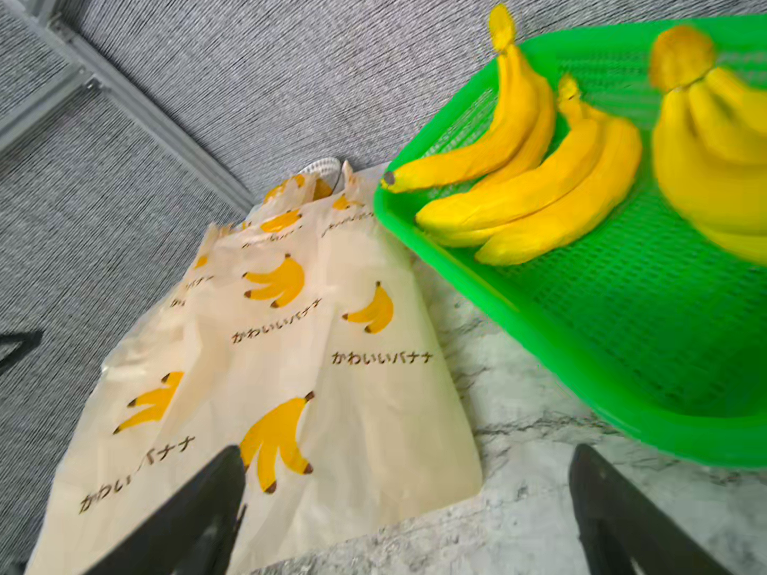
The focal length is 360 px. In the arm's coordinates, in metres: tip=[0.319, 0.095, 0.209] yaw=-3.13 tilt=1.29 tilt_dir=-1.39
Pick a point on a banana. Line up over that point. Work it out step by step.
Banana: at (269, 438)
Going straight down, the gripper lands at: (577, 569)
Offset right in the image: about -0.177 m
Offset up in the image: about 0.070 m
Image right, in the arm's axes = (cos(yaw), sin(yaw)) = (cos(-3.13), sin(-3.13)) = (-1.000, -0.012)
Image up, in the arm's axes = (-sin(yaw), cos(yaw)) = (0.012, -1.000)
Move = offset right * image right + offset up * image up = -0.177 * (-1.000, -0.012) + 0.070 * (0.012, -1.000) = (0.178, -0.068) m
Target = tip + move = (0.319, 0.095) + (0.178, -0.068) = (0.497, 0.027) m
Distance to move = sqrt(0.178^2 + (-0.068)^2) = 0.191 m
Lined up already (within 0.02 m)? 0.191 >= 0.02, so no
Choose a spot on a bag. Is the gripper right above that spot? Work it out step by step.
Bag: at (284, 358)
Going straight down, the gripper lands at: (577, 569)
Offset right in the image: about -0.185 m
Offset up in the image: about 0.136 m
Image right, in the arm's axes = (cos(yaw), sin(yaw)) = (cos(-3.13), sin(-3.13)) = (-1.000, -0.012)
Image up, in the arm's axes = (-sin(yaw), cos(yaw)) = (0.012, -1.000)
Move = offset right * image right + offset up * image up = -0.185 * (-1.000, -0.012) + 0.136 * (0.012, -1.000) = (0.187, -0.134) m
Target = tip + move = (0.319, 0.095) + (0.187, -0.134) = (0.506, -0.039) m
Distance to move = sqrt(0.187^2 + (-0.134)^2) = 0.230 m
Lined up (within 0.02 m)? 0.230 >= 0.02, so no
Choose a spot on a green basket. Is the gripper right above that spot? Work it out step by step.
Green basket: at (740, 362)
Going straight down, the gripper lands at: (577, 569)
Offset right in the image: about 0.128 m
Offset up in the image: about 0.088 m
Image right, in the arm's axes = (cos(yaw), sin(yaw)) = (cos(-3.13), sin(-3.13)) = (-1.000, -0.012)
Image up, in the arm's axes = (-sin(yaw), cos(yaw)) = (0.012, -1.000)
Move = offset right * image right + offset up * image up = 0.128 * (-1.000, -0.012) + 0.088 * (0.012, -1.000) = (-0.127, -0.090) m
Target = tip + move = (0.319, 0.095) + (-0.127, -0.090) = (0.192, 0.005) m
Distance to move = sqrt((-0.127)^2 + (-0.090)^2) = 0.156 m
Lined up (within 0.02 m)? 0.156 >= 0.02, so no
